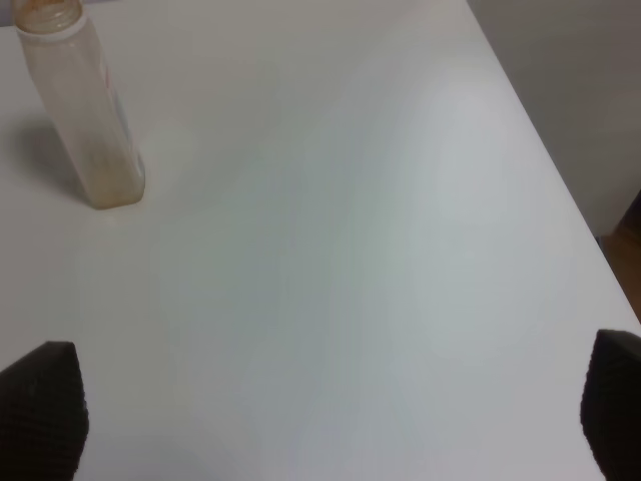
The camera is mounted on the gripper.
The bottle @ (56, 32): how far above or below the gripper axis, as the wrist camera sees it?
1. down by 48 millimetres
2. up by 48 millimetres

2

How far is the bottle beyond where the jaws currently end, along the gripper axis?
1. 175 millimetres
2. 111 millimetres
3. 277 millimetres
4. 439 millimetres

3

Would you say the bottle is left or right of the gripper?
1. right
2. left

2

